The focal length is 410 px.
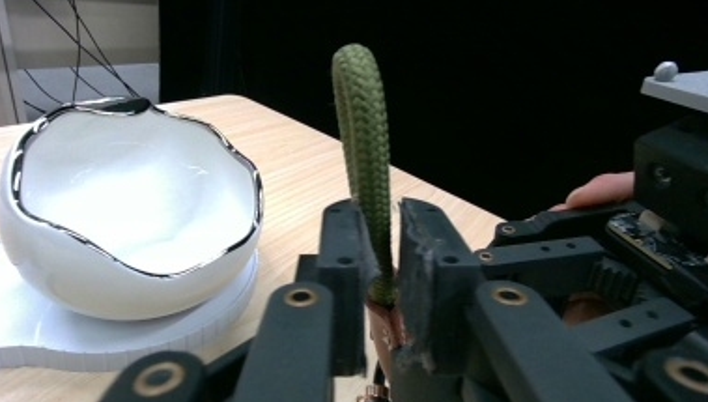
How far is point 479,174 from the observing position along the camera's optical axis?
959mm

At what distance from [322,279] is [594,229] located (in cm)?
14.0

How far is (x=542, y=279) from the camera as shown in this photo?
155 mm

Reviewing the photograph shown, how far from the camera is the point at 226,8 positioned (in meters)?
1.22

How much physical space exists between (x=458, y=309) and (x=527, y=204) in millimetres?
920

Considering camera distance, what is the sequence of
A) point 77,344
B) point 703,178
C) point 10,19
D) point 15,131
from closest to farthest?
point 703,178
point 77,344
point 15,131
point 10,19

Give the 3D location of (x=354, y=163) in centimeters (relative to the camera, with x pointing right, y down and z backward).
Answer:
(0.0, -1.0, -10.9)

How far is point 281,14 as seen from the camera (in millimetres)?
1166

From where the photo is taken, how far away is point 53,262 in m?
0.18

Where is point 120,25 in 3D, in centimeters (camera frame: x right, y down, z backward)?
(-86.1, -64.8, -147.5)

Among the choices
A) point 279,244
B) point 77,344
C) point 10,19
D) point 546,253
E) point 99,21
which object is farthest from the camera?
point 99,21

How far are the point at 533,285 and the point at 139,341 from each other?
0.20 meters

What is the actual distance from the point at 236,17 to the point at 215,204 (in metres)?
1.17

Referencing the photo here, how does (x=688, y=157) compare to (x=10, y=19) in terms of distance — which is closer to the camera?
(x=688, y=157)

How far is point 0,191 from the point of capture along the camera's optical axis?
18.7 centimetres

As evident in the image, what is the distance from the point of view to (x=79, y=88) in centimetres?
147.2

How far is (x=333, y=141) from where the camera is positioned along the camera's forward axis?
1.862ft

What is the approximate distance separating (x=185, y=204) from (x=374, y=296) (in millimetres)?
212

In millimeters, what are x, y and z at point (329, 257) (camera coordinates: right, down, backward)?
(-5, 11, -77)

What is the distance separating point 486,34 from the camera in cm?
85.4

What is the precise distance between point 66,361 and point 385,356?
187mm

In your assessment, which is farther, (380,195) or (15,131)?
(15,131)

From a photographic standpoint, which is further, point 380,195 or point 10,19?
point 10,19
